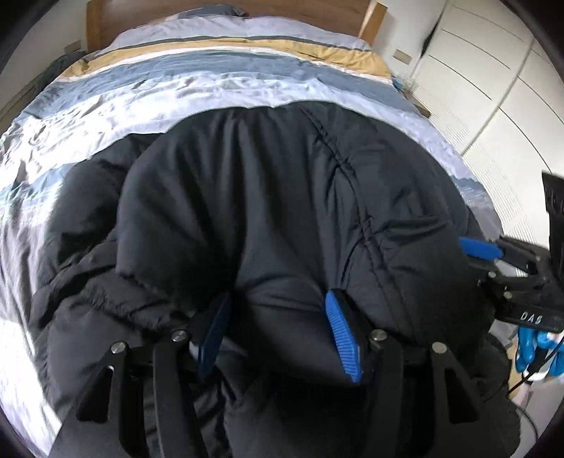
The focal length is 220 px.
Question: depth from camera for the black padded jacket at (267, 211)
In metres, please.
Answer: ~0.121 m

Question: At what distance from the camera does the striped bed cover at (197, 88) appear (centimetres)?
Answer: ~36.3 cm

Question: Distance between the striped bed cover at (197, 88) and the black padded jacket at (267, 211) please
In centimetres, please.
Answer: ~42.6 cm

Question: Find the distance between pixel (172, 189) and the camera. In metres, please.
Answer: ~0.111 m

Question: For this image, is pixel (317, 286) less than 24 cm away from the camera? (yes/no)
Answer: yes

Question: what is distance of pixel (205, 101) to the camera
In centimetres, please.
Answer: ~33.4 cm

